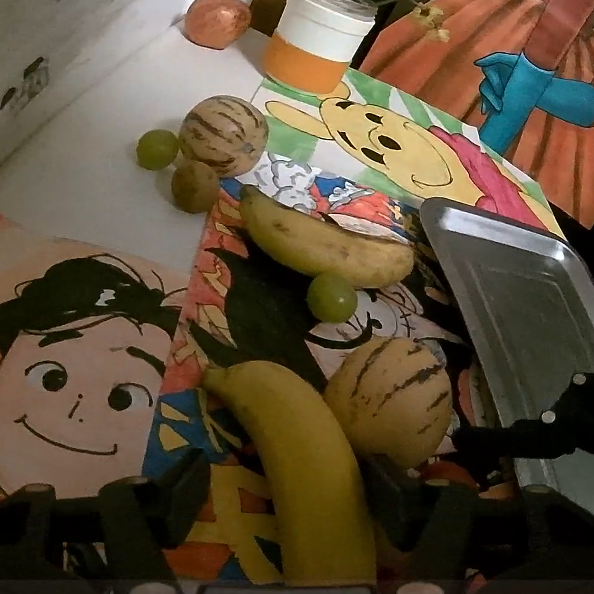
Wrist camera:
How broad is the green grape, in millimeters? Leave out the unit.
26

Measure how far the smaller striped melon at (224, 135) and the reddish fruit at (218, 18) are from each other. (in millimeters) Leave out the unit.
221

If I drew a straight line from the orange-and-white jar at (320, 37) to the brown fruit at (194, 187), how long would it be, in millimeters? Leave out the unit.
224

